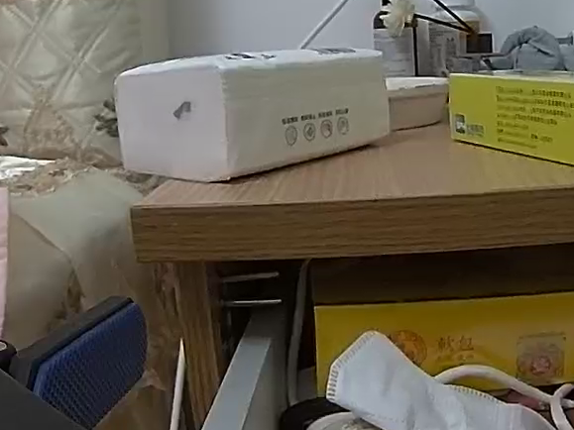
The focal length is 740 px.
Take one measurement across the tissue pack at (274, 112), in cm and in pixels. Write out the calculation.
Real size ≈ 15.4 cm
Opposite edges: (119, 129), (387, 100)
Size in pixels = √((387 - 119)² + (129 - 100)²) = 270 px
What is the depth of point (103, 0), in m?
0.60
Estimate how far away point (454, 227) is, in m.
0.30
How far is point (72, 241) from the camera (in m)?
0.43
